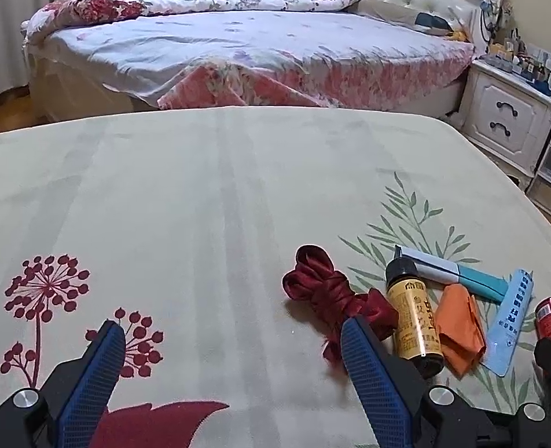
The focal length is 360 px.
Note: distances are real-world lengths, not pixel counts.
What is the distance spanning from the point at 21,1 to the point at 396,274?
9.456 ft

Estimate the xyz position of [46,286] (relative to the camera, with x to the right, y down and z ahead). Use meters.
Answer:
(-0.135, 0.037, 0.177)

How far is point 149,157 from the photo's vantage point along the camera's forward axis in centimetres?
29.5

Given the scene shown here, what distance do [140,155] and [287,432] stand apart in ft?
0.840

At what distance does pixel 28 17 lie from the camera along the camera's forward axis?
178.8cm

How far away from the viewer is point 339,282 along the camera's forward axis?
0.180 m

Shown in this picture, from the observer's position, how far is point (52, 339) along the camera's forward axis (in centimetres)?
15.2

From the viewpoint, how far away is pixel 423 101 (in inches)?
50.57

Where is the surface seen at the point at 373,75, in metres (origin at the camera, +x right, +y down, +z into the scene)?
(0.286, -0.418, 0.920)

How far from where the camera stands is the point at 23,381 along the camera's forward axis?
0.130 metres

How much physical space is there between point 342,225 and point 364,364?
0.158 m

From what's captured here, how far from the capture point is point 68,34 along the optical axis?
95.2cm

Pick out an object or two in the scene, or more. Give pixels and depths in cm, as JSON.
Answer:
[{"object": "white nightstand", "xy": [511, 106], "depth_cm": 145.2}, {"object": "ribbon", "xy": [329, 298], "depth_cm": 17.7}, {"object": "bed", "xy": [257, 43], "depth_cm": 71.9}]

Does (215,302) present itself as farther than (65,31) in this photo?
No

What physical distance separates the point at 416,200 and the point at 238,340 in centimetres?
19.5

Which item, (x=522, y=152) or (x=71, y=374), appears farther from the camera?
(x=522, y=152)

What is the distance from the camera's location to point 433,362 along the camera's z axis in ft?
0.485

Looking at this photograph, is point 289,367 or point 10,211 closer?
point 289,367
